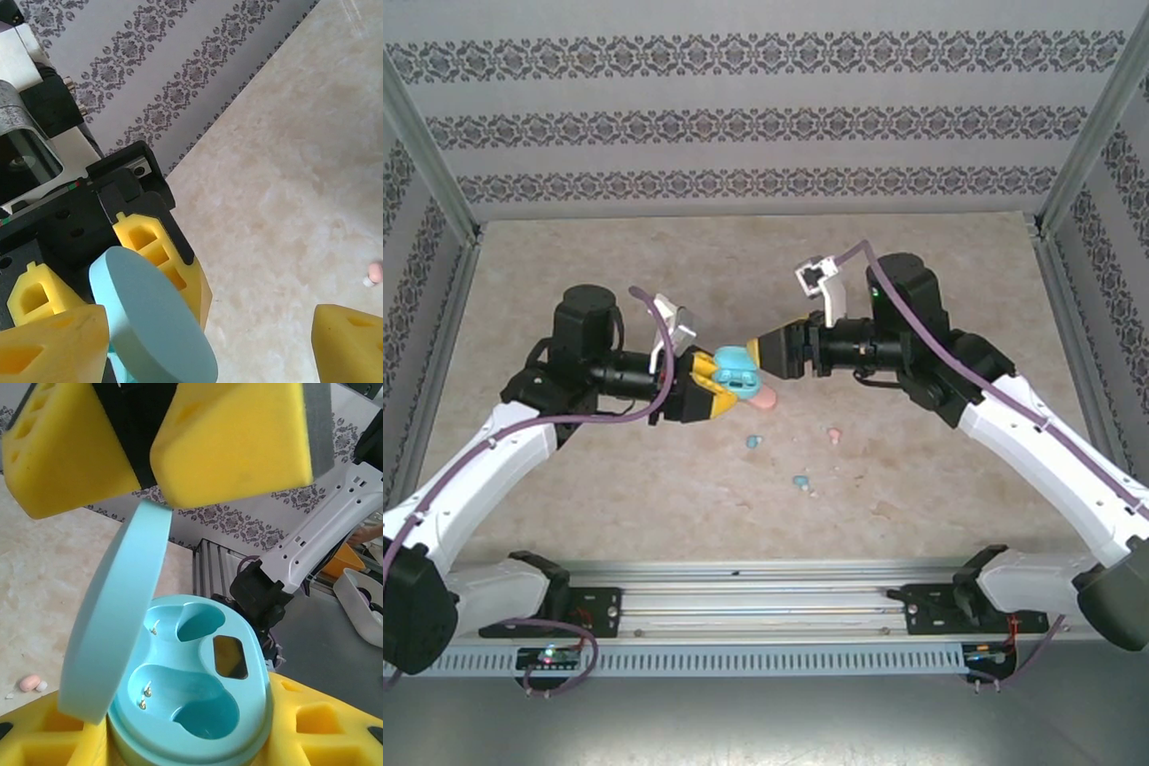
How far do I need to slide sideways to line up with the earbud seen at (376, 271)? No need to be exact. 177 mm to the right
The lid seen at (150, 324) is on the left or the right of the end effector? left
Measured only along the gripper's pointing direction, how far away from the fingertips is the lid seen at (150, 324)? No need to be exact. 6 mm
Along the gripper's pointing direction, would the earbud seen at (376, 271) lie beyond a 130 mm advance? yes
